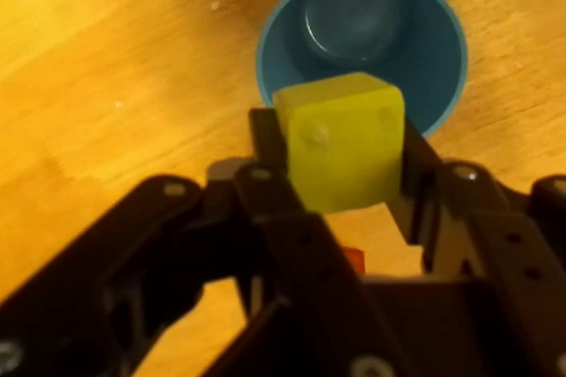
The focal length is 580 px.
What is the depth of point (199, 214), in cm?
11.9
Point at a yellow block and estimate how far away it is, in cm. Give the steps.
Location: (343, 156)
Endpoints: (334, 77), (359, 208)
Apparent size = √((359 - 334)² + (208 - 77)²) = 133 px
Physical size ≈ 3.4 cm
Depth = focal length × physical size / apparent size = 580 × 3.4 / 133 = 14.8 cm
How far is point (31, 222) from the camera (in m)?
0.401
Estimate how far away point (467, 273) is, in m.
0.104
